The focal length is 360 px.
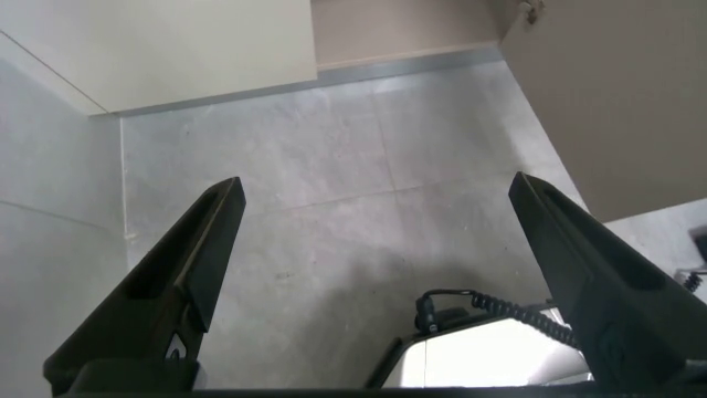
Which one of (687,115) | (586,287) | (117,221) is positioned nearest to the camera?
(586,287)

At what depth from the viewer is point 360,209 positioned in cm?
75.9

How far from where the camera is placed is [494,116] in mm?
819

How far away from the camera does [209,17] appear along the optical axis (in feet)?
1.64

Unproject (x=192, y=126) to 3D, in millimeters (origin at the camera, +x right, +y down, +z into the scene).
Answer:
(-352, -169, 782)

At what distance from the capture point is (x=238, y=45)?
569 mm

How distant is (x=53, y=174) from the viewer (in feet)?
1.78

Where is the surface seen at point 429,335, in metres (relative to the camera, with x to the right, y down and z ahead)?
(0.102, 0.176, 0.475)

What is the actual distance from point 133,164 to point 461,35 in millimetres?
736

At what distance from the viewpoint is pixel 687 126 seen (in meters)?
0.45

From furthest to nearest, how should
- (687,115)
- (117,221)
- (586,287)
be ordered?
1. (117,221)
2. (687,115)
3. (586,287)

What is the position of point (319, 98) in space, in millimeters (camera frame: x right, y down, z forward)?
(-75, -236, 809)

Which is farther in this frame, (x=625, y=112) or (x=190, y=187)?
(x=190, y=187)

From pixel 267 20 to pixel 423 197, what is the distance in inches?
17.81

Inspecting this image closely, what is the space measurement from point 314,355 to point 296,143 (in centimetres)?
44.1

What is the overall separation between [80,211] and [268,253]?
1.087ft

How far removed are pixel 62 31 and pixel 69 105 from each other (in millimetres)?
167

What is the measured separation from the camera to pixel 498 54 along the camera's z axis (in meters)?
0.80

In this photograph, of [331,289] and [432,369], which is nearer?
[432,369]

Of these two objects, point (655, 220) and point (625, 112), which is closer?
point (625, 112)

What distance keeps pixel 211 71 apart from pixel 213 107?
18.9cm

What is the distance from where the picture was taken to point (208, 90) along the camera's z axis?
67.1 cm

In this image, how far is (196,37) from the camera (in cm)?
53.3
